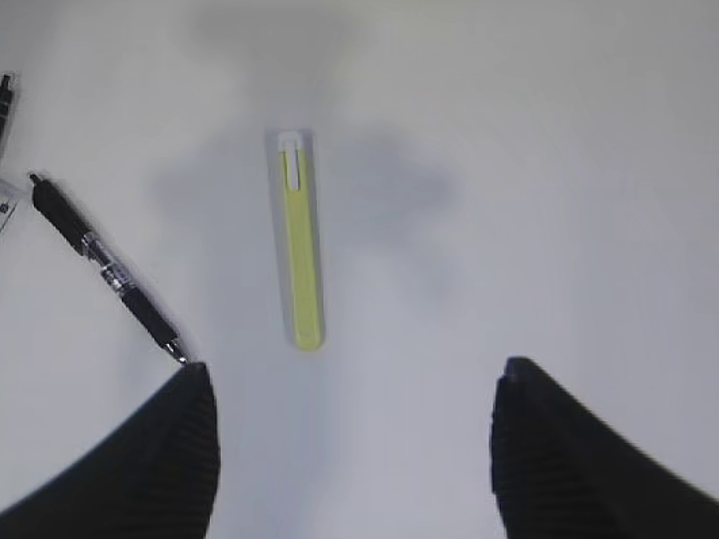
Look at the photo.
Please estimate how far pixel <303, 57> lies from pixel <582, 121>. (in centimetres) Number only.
17.1
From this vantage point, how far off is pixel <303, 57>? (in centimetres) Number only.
40.2
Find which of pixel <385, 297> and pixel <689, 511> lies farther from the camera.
pixel <385, 297>
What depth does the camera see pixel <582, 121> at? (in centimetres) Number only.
39.1
